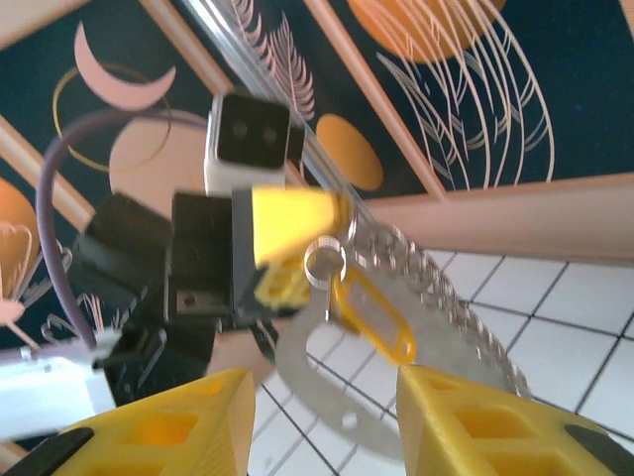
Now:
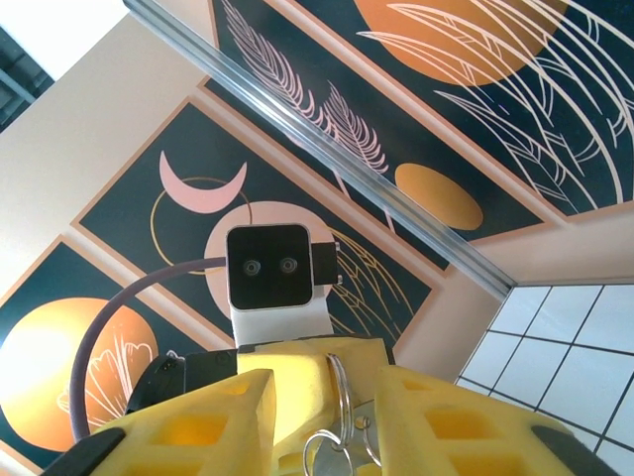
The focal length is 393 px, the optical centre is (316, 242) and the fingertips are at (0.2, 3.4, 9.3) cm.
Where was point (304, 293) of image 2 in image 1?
[276, 160]
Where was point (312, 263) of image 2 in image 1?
[288, 138]
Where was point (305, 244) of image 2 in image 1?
[286, 122]
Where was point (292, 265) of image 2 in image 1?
[272, 136]
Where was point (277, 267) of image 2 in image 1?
[261, 134]
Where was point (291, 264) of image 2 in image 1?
[271, 134]
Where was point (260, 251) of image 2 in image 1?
[249, 117]
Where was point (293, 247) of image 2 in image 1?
[276, 121]
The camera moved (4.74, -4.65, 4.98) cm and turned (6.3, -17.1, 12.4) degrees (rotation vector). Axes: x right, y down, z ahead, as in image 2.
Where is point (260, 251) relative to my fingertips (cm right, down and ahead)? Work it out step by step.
Same point in image 1: (249, 117)
Lens distortion: small
With the camera's turn undone = (249, 117) rotated by (-6.3, 17.1, -12.4) degrees = (347, 169)
Disparity in x = 347 − 260 = 87 px
Pixels from centre = 347 − 316 = 31 px
Depth = (focal length × move right − pixels from centre × move ahead) / disparity = (393 × 4.74 − 31 × 4.98) / 87 = (1862.82 − 154.38) / 87 = 1708.44 / 87 = 19.6 cm
Right of the camera = (x − centre x) × depth / focal length = (260 − 316) × 19.6 / 393 = -2.8 cm
Down from the camera = (y − centre y) × depth / focal length = (251 − 242) × 19.6 / 393 = 0.4 cm
From the fingertips = (right, down, depth) − fingertips = (-2.8, 0.4, 19.6) − (0.2, 3.4, 9.3) = (-3.0, -3.0, 10.3) cm
Would the fingertips close on that exact spot? no
